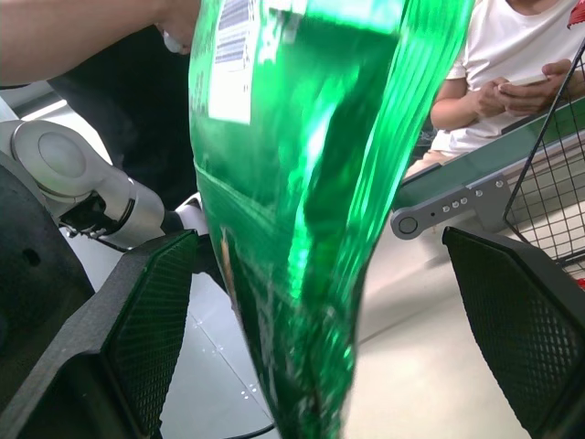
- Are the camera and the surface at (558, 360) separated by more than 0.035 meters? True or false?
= True
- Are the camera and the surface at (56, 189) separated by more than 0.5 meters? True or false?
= False
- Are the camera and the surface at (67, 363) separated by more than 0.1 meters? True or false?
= False
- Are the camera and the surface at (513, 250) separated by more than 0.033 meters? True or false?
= True
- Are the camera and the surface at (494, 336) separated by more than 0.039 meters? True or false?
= True
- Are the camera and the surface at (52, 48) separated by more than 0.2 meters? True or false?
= True
